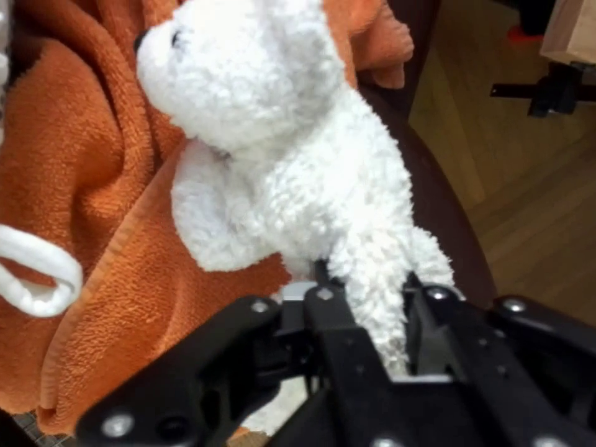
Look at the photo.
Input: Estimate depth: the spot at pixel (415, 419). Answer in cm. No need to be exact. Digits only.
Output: 8
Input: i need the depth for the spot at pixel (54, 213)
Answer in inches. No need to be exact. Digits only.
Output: 7
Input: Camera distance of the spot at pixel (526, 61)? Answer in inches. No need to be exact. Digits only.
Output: 49
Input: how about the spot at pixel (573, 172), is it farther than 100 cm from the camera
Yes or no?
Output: yes
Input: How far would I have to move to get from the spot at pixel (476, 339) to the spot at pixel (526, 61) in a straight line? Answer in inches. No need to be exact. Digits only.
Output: 53
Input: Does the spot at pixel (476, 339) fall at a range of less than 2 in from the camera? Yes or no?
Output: no
